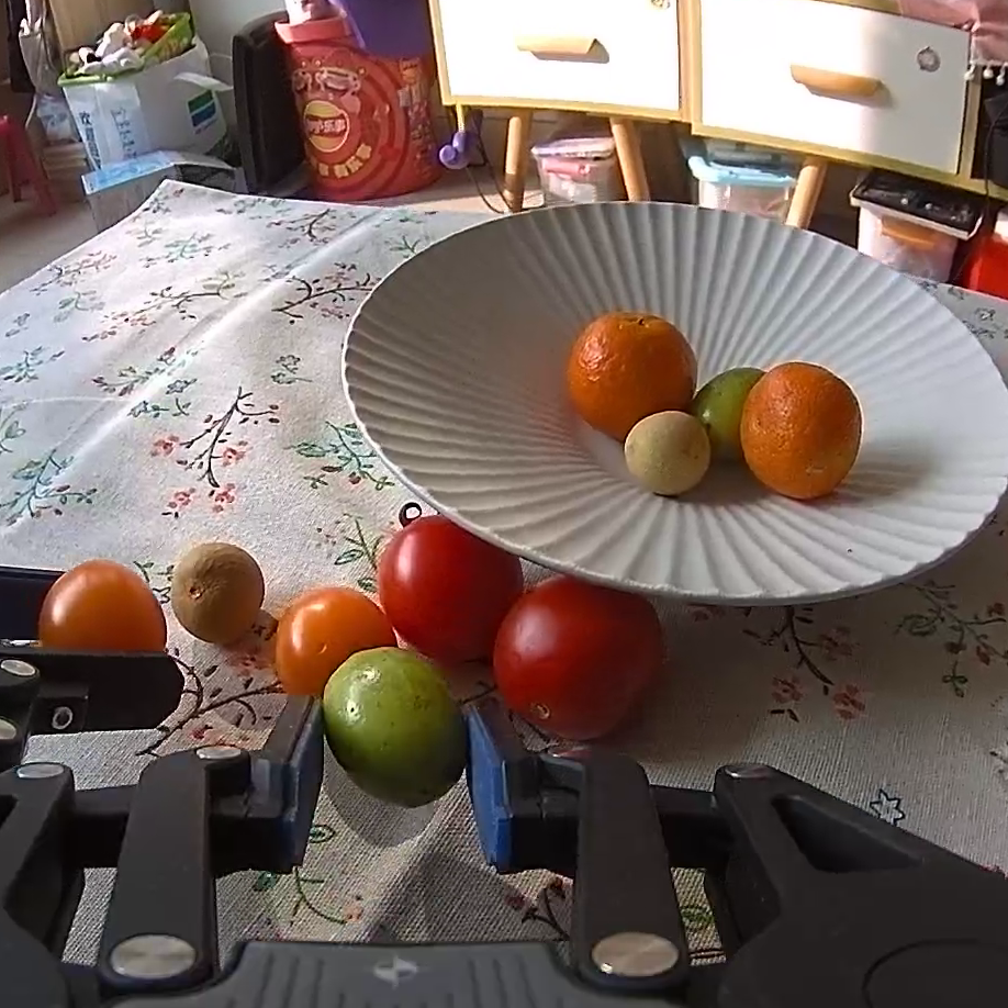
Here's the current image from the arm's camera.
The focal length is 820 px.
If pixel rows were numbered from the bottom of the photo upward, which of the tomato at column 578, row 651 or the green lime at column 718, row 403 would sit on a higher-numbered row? the green lime
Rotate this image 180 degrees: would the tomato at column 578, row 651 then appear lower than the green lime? no
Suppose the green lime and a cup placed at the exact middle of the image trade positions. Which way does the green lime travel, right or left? left
